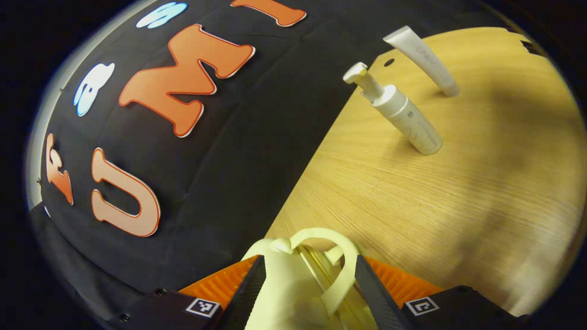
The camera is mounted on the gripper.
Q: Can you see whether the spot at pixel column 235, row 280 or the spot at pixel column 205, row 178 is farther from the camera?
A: the spot at pixel column 205, row 178
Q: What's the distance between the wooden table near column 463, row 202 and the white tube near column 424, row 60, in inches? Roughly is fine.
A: about 10 in
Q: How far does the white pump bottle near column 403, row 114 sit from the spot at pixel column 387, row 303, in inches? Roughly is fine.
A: about 9 in
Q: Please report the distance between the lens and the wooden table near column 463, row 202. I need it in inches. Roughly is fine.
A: about 6 in
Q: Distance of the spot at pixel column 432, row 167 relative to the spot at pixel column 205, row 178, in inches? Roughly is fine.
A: about 23 in
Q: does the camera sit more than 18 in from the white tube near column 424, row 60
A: no
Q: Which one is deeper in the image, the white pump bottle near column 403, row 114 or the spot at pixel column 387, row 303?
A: the white pump bottle near column 403, row 114
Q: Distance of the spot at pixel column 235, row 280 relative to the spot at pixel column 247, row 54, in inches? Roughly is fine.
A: about 25 in
